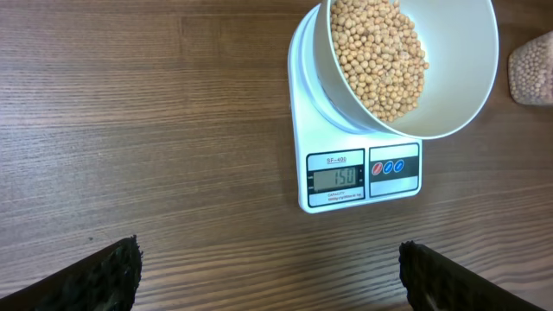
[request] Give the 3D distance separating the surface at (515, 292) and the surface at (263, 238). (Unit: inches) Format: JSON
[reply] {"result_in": 14.9}
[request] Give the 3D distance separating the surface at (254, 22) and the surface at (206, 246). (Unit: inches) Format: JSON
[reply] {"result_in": 8.9}
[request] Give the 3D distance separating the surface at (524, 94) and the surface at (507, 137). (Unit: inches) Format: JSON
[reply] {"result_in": 2.4}
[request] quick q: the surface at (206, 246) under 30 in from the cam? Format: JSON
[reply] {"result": true}
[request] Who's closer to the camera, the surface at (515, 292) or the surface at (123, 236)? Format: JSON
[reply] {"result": "surface at (123, 236)"}
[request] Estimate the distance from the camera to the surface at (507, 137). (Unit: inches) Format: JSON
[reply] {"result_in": 15.3}
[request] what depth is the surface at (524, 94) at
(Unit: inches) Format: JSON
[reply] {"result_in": 14.6}
